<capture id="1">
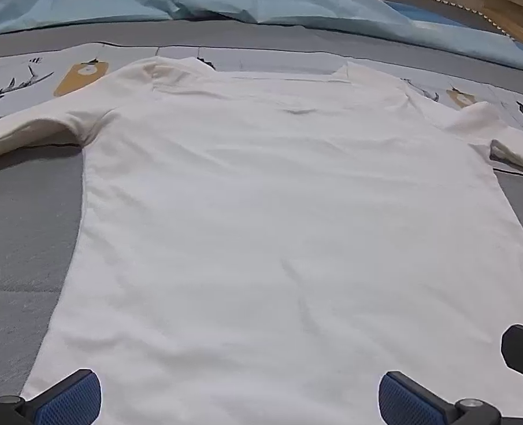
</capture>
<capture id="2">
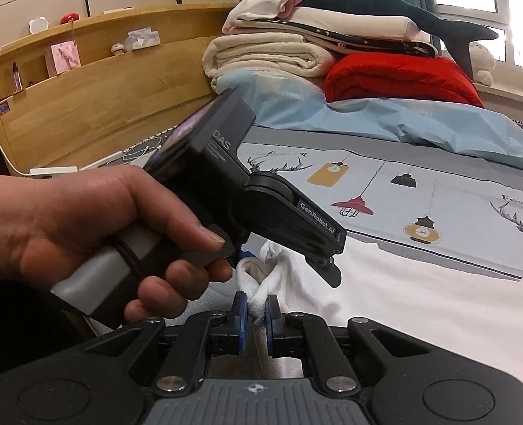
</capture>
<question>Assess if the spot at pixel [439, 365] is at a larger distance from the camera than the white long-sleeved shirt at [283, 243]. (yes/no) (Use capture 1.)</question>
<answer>No</answer>
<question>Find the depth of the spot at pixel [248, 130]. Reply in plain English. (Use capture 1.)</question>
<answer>It's about 48 centimetres away.</answer>
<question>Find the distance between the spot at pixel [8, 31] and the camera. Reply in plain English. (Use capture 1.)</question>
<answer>Depth: 76 centimetres.</answer>
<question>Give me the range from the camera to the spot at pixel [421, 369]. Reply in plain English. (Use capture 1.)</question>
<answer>26 centimetres from the camera.</answer>
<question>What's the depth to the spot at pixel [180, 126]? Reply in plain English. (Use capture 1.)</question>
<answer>About 47 centimetres from the camera.</answer>
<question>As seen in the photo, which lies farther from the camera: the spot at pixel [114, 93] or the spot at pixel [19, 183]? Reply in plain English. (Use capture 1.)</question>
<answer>The spot at pixel [114, 93] is the farther one.</answer>
